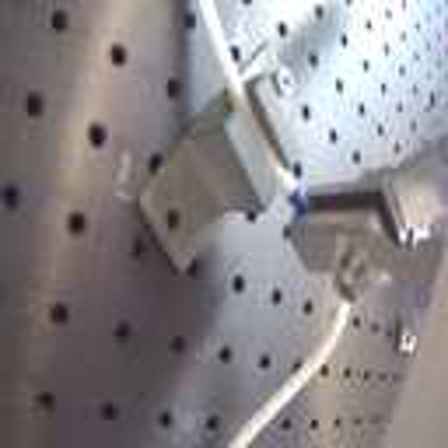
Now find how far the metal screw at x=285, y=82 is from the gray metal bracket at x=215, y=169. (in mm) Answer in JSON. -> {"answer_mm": 57}
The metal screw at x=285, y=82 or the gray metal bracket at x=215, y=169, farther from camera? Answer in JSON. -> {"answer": "metal screw"}
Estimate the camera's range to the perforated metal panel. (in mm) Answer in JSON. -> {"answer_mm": 126}
